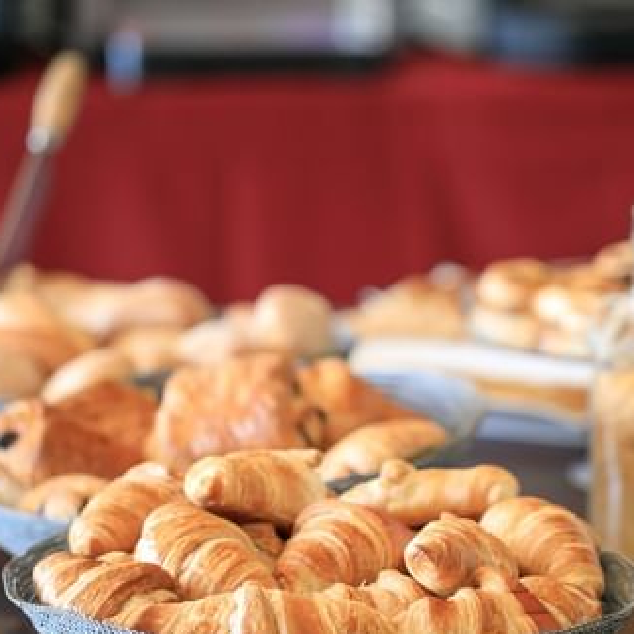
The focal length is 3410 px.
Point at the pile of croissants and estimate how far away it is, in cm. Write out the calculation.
Position in the image: (325, 558)
Endpoints: (46, 558), (601, 570)
Size in pixels = sqrt((601 - 46)**2 + (570 - 558)**2) = 555 px
Actual size ~ 30.0 cm
Distance from the camera = focal length * actual size / size in pixels = 3410 * 30.0 / 555 = 184.3 cm
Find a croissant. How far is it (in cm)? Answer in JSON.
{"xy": [270, 623], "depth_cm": 175.4}
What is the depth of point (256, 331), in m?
2.578
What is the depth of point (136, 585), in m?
1.813
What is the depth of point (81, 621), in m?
1.780
